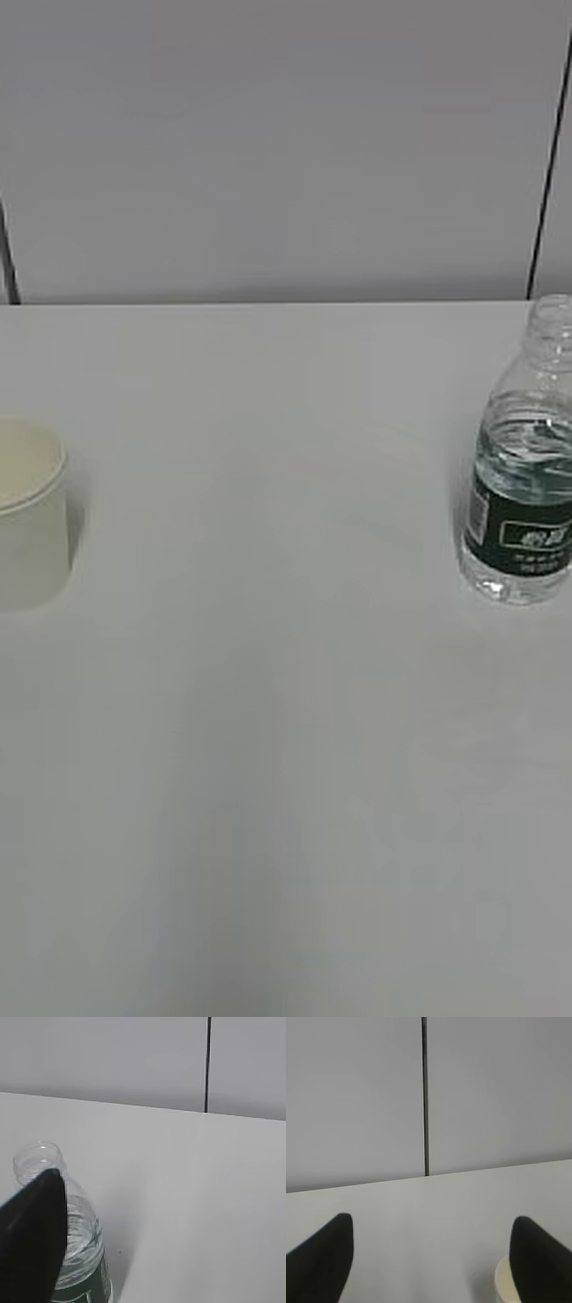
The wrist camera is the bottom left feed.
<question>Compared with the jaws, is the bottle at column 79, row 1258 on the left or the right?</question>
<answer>Left, judging by the image.</answer>
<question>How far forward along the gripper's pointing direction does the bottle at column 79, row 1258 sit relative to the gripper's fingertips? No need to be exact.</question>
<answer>Close to 0.13 m.</answer>
